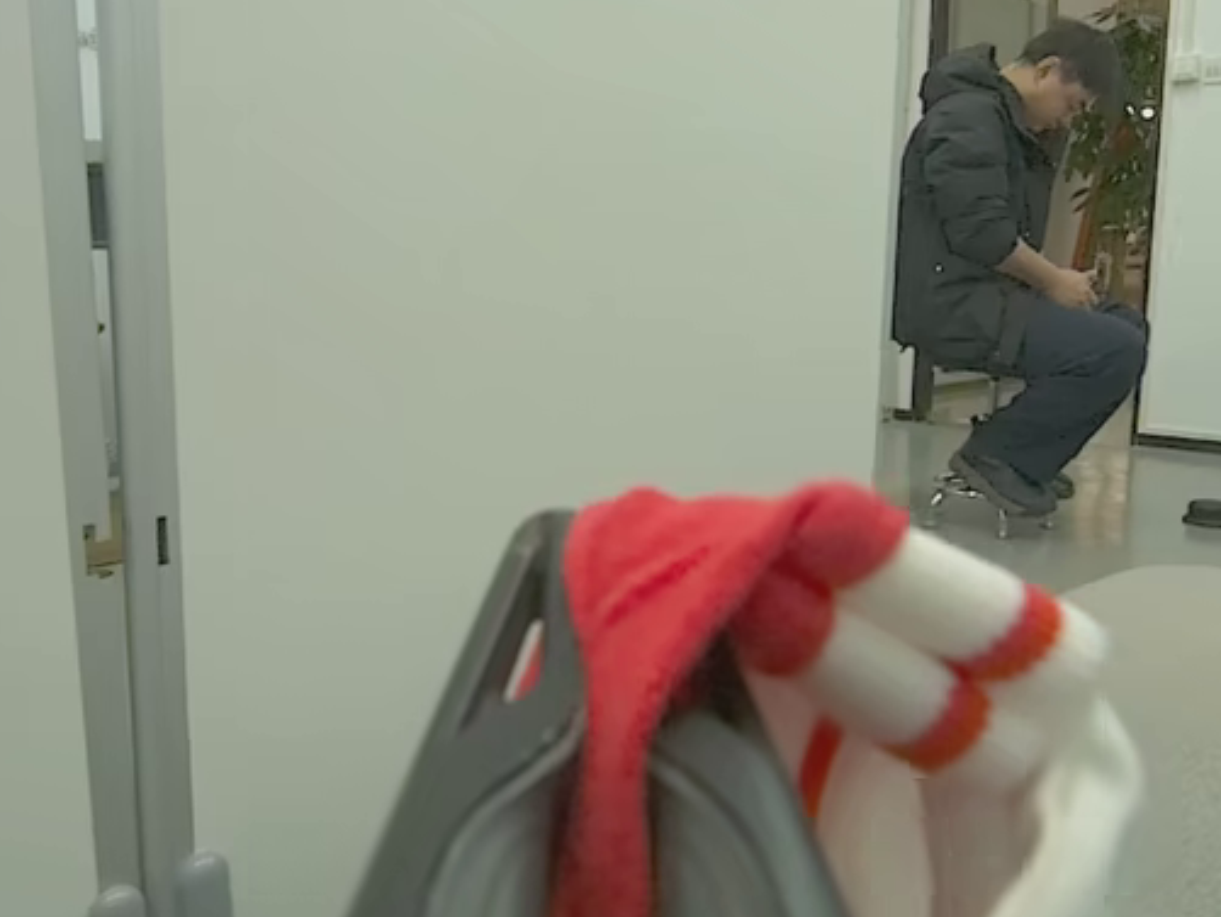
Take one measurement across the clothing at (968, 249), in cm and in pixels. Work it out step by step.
Real size ≈ 72.1 cm
Edges: (954, 366), (992, 54)
Size in the image = sqrt((992 - 954)^2 + (366 - 54)^2) = 314 px
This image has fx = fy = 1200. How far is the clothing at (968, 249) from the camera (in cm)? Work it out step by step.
Depth = focal length * real size / size in the image = 1200 * 72.1 / 314 = 275.5 cm
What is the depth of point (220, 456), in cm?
86.7
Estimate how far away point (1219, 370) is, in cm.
372.6
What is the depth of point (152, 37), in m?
0.790
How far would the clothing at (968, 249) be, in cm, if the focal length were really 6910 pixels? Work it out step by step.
Depth = focal length * real size / size in the image = 6910 * 72.1 / 314 = 1586.7 cm
